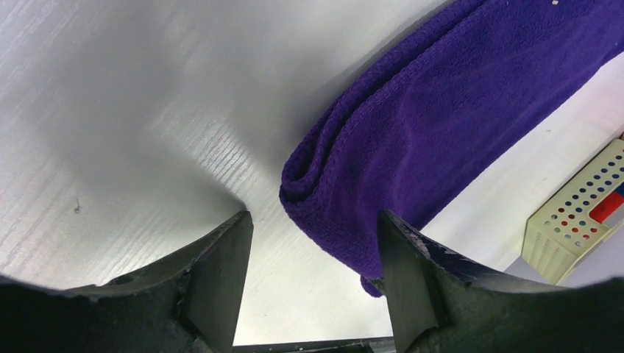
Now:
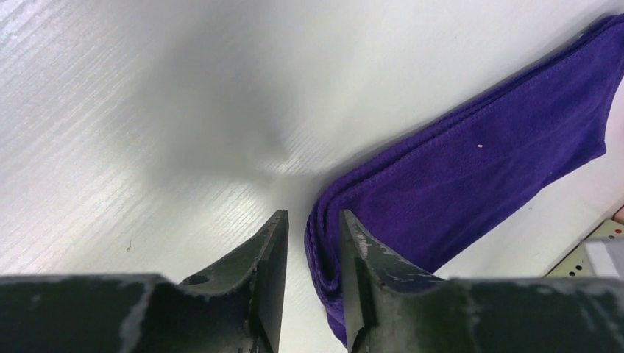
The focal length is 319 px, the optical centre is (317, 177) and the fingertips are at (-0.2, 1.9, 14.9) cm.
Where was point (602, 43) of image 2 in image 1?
out of view
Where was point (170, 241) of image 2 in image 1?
[135, 195]
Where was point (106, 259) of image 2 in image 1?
[47, 225]
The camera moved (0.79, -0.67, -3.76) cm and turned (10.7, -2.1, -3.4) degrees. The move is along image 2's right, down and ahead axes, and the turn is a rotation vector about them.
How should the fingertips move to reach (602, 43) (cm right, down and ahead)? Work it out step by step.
Same point in image 1: out of view, so can't triangulate
Depth by eye: about 22.4 cm
Right of the camera: about 20.3 cm
Down from the camera: about -9.6 cm
Offset = (right, down, depth) - fingertips = (20.3, -9.6, 22.4) - (-0.2, 1.9, 14.9) = (20.5, -11.5, 7.5) cm
Between the fingers? no
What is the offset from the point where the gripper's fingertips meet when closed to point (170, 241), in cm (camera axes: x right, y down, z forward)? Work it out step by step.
Same point in image 1: (135, 195)
Lens distortion: small
With the camera's turn undone = (135, 195) rotated by (-10.7, 2.1, 3.4) degrees = (143, 244)
Disparity in x = 143 - 170 = -27 px
Pixels from centre = 143 - 317 = -174 px
Depth = (focal length * move right - pixels from centre * move ahead) / disparity = (319 * 0.79 - (-174) * (-3.76)) / (-27) = (252.01 - 654.24) / (-27) = -402.23 / (-27) = 14.9 cm
Right of the camera = (x - centre x) * depth / focal length = (170 - 317) * 14.9 / 319 = -6.9 cm
Down from the camera = (y - centre y) * depth / focal length = (241 - 177) * 14.9 / 319 = 3.0 cm
Offset = (right, down, depth) - fingertips = (-6.9, 3.0, 14.9) - (-0.2, 1.9, 14.9) = (-6.7, 1.1, 0.0) cm
Between the fingers? no
